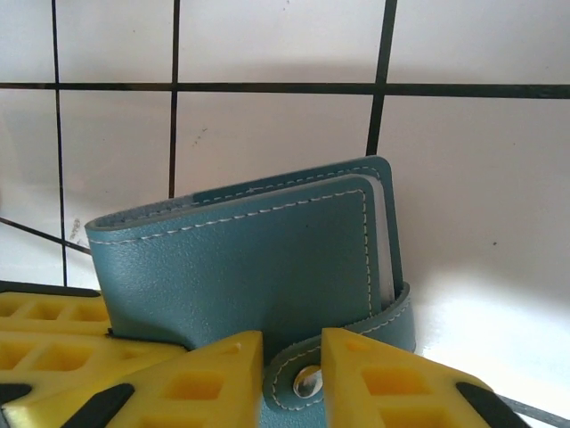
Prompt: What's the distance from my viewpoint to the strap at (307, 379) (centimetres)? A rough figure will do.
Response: 9 centimetres.

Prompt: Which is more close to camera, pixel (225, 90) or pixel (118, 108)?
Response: Pixel (225, 90).

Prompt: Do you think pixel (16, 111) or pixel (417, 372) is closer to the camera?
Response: Pixel (417, 372).

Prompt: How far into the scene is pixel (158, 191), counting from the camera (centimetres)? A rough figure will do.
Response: 18 centimetres.

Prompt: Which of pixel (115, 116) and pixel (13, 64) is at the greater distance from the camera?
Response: Pixel (13, 64).

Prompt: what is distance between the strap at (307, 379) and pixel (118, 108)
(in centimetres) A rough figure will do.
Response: 17 centimetres.

